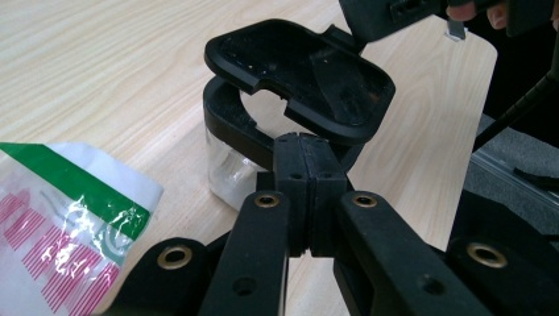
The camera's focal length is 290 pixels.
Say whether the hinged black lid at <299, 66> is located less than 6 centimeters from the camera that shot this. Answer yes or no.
no
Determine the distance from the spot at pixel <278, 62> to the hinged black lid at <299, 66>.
1.0 centimeters
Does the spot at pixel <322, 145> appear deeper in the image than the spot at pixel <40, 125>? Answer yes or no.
no
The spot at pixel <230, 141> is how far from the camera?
12.5 centimeters
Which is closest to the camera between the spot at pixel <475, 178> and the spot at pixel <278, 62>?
the spot at pixel <278, 62>
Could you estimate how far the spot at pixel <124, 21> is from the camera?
26.8 centimeters
